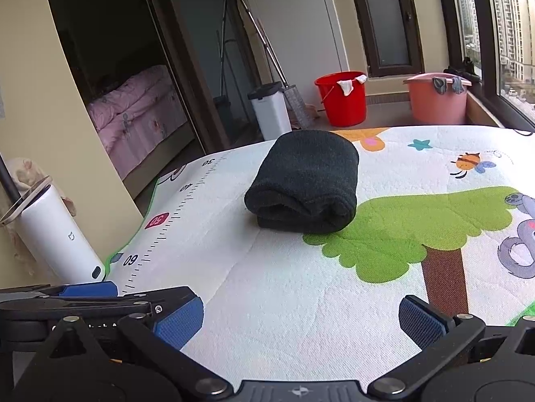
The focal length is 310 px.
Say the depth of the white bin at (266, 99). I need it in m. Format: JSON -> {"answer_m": 1.730}
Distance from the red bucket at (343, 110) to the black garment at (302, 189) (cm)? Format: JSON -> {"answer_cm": 171.9}
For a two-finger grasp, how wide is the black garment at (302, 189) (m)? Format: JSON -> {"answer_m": 0.112}
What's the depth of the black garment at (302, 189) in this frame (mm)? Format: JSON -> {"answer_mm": 314}
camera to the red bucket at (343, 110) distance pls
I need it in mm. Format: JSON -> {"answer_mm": 1857}
